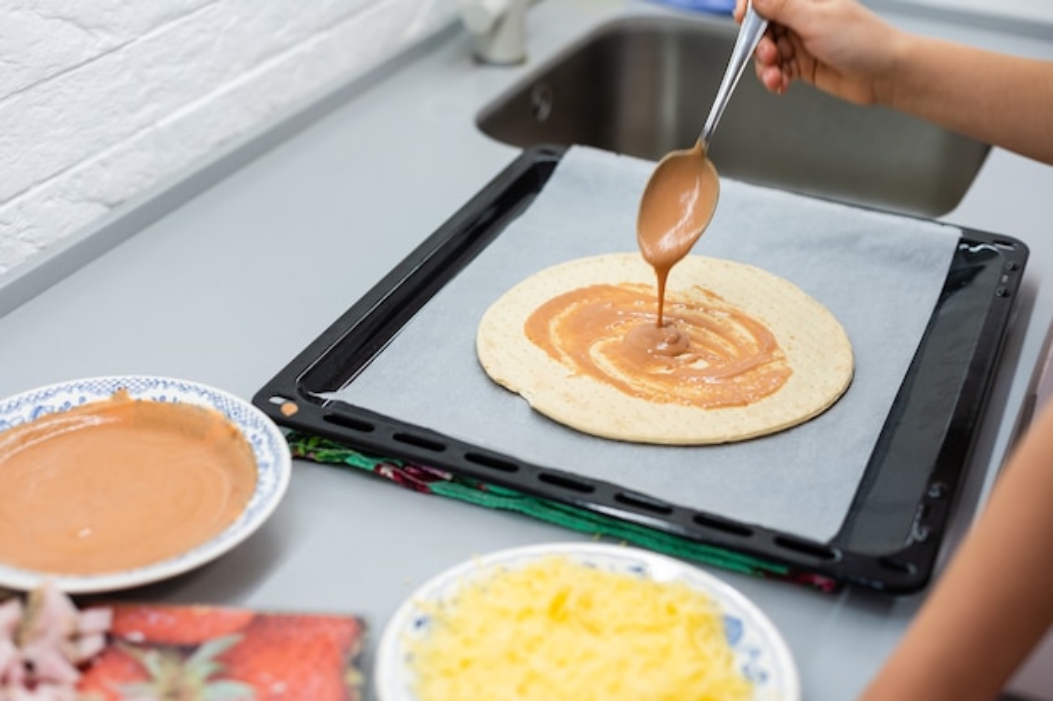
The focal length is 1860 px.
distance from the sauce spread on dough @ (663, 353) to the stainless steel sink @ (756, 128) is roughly two feet
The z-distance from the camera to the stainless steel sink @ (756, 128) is six feet.
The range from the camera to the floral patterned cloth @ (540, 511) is four feet.
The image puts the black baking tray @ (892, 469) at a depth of four feet.
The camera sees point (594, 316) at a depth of four feet.
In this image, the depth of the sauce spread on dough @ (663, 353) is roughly four feet.
